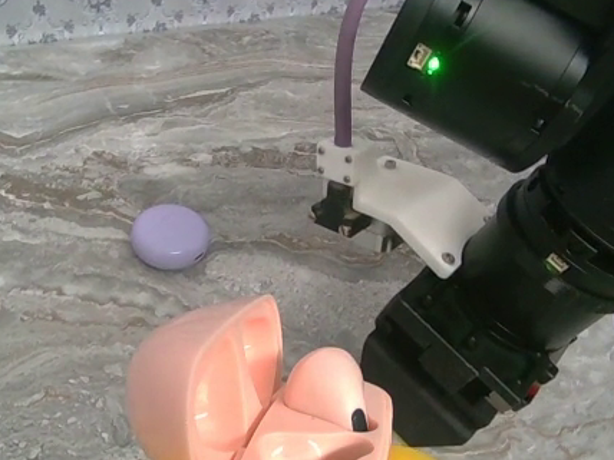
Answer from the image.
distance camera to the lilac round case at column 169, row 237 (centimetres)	35.4
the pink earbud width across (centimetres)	1.2
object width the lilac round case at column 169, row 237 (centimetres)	4.8
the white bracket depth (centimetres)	24.5
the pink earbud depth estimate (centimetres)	8.9
